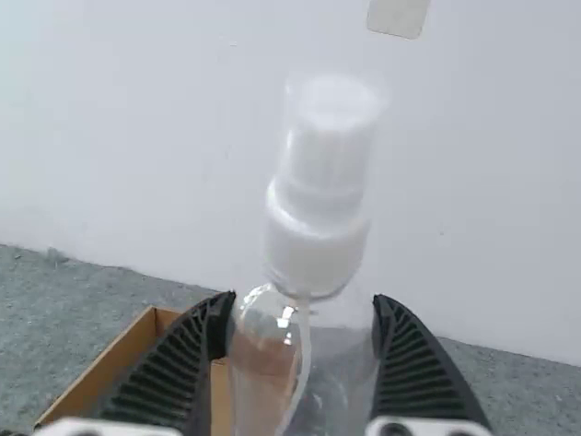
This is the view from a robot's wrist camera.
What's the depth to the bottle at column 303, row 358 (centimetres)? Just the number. 11.4
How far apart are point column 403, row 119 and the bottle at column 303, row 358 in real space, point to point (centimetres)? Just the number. 38.1
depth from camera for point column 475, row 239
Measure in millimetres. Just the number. 465
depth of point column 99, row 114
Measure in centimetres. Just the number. 51.6
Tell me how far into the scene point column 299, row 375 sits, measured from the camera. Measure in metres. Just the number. 0.115
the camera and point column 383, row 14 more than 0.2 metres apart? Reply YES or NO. YES
